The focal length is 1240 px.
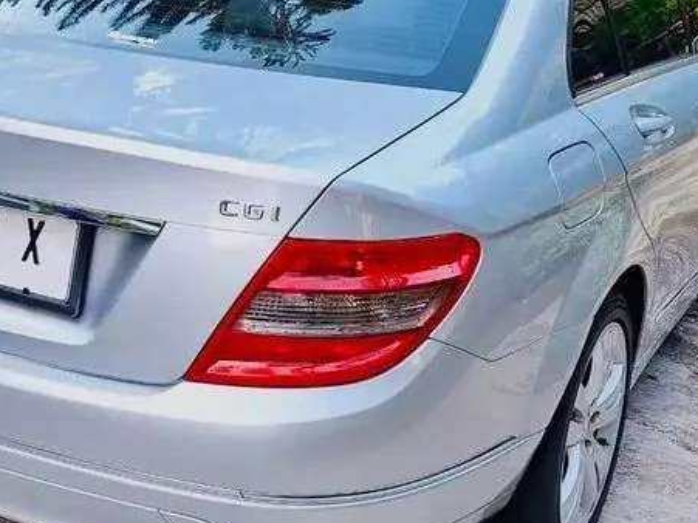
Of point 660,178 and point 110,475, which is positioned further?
point 660,178

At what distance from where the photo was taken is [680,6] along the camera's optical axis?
3607 millimetres

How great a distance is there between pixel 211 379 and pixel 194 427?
8cm

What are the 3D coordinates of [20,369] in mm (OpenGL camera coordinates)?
(-556, -182, -2097)

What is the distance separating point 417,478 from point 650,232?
110 cm

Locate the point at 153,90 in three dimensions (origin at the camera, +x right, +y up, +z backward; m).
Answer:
(-0.35, 0.31, -2.25)

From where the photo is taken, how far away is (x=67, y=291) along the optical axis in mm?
2071

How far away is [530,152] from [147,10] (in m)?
0.90

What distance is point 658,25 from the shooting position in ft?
11.0

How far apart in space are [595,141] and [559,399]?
1.80ft

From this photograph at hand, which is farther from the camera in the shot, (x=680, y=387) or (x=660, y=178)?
(x=680, y=387)

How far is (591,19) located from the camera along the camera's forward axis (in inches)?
112

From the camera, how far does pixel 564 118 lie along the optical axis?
2546 millimetres

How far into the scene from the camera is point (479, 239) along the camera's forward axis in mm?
2120

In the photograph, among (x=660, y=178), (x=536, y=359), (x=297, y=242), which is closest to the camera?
(x=297, y=242)

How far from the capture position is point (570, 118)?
2.57 metres

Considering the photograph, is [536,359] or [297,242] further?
[536,359]

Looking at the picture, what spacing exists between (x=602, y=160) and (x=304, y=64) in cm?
68

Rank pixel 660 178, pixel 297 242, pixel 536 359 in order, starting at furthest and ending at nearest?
pixel 660 178 > pixel 536 359 > pixel 297 242

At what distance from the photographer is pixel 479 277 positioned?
2.12 meters

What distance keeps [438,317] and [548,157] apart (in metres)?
0.51

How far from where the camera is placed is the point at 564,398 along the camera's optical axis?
2574mm

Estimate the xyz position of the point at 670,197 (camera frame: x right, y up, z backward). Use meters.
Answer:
(0.80, 0.16, -3.11)
